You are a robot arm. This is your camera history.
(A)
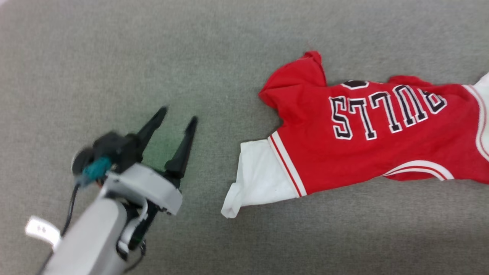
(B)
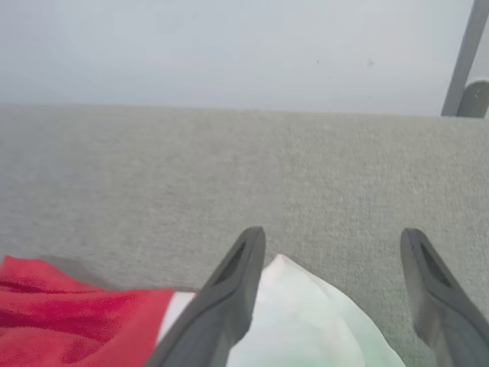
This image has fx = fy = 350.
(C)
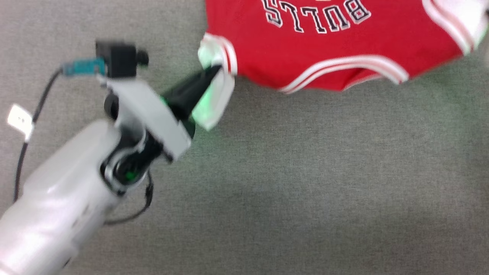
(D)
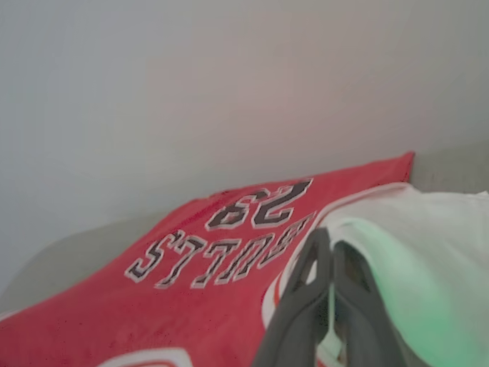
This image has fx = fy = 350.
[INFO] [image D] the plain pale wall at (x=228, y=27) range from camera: 39 cm
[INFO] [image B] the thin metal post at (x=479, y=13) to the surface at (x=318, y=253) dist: 34 cm
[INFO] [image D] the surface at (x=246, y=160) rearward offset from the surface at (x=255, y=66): 13 cm
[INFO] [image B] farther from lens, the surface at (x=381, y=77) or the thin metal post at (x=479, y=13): the surface at (x=381, y=77)
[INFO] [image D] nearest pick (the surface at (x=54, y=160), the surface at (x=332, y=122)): the surface at (x=332, y=122)
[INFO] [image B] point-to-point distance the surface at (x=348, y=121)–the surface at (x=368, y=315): 17 cm
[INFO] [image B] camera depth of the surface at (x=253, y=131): 30 cm
